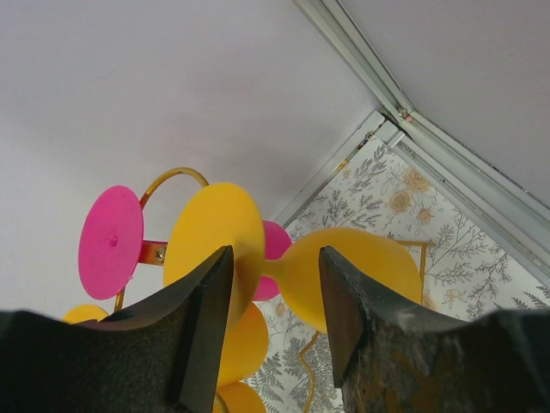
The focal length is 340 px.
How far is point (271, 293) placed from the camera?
31.6cm

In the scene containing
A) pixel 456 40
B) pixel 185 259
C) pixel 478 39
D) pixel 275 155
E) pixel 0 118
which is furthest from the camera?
pixel 275 155

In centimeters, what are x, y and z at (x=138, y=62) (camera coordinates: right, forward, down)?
(-13.4, 32.1, -14.2)

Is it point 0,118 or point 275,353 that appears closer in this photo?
point 0,118

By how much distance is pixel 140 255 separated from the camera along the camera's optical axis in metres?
0.205

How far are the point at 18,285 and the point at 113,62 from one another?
1.058 ft

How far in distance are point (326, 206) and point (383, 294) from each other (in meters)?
0.445

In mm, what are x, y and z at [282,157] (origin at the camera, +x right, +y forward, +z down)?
(6, 513, -81)

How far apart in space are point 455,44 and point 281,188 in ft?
1.197

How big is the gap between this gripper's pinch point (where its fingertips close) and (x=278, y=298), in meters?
0.418

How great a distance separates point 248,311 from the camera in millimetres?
323

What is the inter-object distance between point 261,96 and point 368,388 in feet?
1.282

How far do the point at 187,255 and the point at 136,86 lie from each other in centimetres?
23.9

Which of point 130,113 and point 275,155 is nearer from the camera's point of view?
point 130,113

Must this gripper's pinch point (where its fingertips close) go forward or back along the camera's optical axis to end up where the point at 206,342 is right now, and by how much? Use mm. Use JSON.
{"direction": "back", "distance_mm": 51}

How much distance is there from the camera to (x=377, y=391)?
0.227 feet

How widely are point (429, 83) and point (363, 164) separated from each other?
0.578 ft

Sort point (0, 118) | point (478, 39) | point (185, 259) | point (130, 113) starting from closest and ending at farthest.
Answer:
point (185, 259) → point (478, 39) → point (0, 118) → point (130, 113)

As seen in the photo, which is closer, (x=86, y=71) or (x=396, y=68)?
(x=86, y=71)

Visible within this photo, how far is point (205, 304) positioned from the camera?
96mm

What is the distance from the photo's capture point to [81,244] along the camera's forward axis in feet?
0.782

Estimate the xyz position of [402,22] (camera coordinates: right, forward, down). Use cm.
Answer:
(9.9, 26.4, -14.9)

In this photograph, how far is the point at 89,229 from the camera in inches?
9.35

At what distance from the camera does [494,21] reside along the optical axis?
170 mm

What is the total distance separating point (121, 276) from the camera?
207 millimetres

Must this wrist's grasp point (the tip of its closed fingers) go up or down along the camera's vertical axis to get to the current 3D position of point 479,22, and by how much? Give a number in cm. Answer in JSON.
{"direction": "up", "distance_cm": 12.1}

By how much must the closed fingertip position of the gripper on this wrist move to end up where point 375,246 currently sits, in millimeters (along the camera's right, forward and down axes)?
(65, 73, 5)
